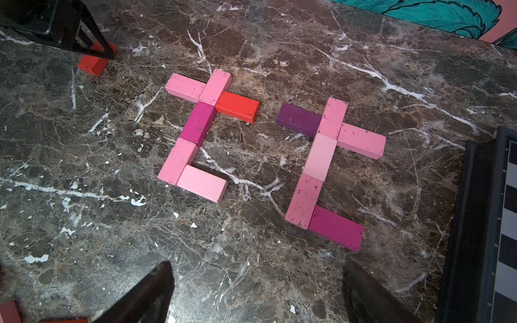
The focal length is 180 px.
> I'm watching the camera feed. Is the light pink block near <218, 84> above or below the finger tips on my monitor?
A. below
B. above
B.
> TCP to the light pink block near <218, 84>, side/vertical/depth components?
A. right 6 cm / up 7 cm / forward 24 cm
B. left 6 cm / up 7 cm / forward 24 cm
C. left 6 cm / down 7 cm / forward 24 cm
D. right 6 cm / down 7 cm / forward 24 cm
B.
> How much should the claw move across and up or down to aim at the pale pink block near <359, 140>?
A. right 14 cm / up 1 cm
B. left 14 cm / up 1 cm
A.
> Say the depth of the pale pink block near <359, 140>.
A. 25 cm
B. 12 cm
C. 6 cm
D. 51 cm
A.
